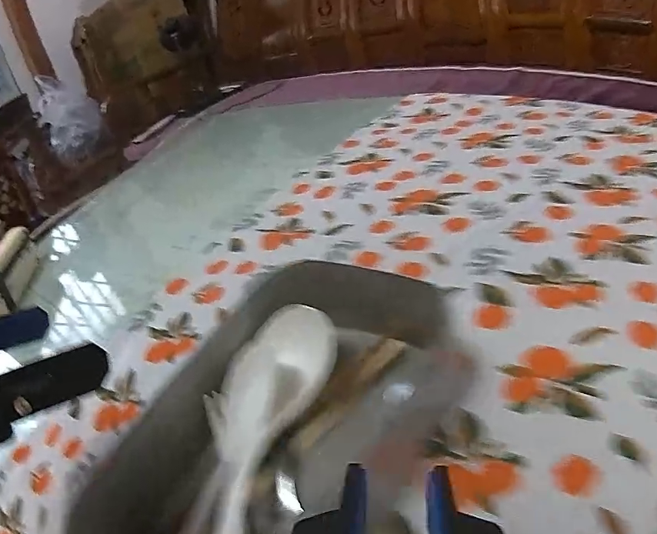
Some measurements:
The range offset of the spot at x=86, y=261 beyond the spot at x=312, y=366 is 35 cm.
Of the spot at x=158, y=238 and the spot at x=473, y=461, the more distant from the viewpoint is the spot at x=158, y=238.
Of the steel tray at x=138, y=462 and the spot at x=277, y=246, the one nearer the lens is the steel tray at x=138, y=462.
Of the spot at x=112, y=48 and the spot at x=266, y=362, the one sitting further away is the spot at x=112, y=48.
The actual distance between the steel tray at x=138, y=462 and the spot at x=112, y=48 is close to 200 cm.
